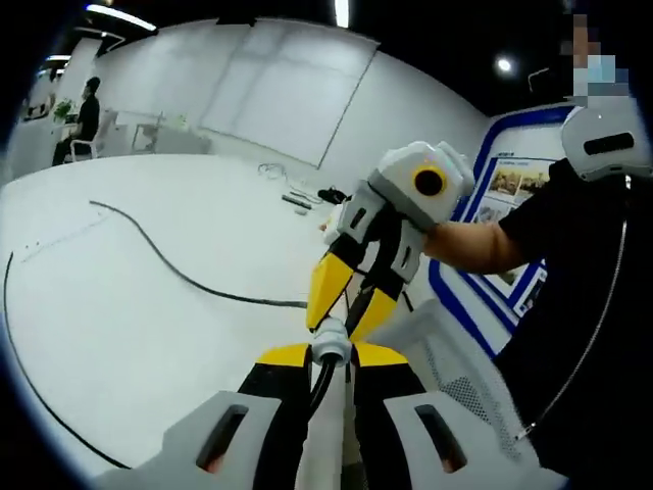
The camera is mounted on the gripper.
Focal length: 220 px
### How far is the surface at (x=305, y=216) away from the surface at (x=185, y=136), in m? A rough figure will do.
1.5

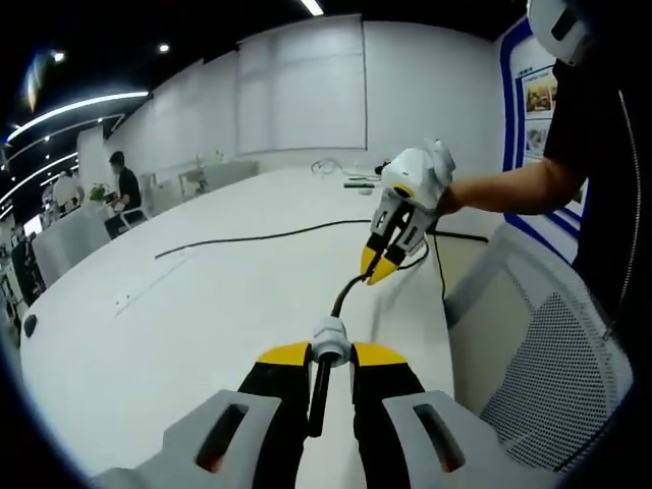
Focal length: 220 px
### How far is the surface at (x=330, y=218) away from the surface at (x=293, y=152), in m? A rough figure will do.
2.0

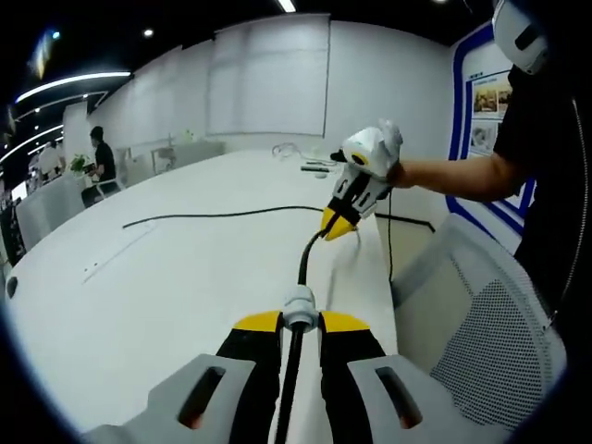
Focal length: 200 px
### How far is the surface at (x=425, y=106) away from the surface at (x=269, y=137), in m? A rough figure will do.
2.0

